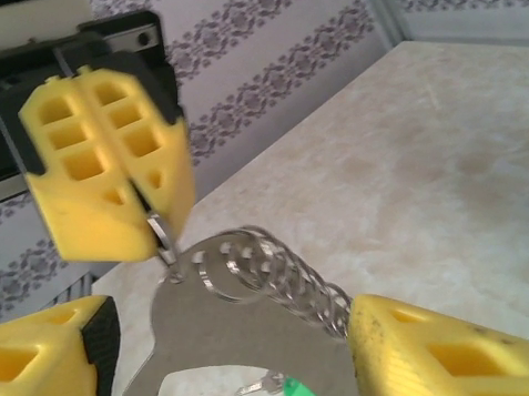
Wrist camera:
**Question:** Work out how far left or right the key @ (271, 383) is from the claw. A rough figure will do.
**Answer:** I'd say 36 millimetres right.

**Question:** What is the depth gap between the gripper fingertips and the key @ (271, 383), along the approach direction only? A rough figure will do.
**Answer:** Looks like 191 millimetres.

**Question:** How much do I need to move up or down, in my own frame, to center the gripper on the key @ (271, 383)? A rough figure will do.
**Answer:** Just 283 millimetres down.

